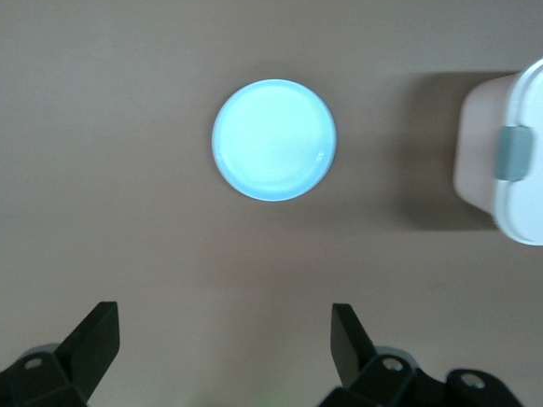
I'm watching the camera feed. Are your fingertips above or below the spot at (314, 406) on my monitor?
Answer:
above
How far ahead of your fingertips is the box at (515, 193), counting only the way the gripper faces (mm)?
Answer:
279
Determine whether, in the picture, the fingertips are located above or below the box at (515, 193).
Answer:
below
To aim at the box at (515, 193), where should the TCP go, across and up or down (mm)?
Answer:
right by 339, up by 30
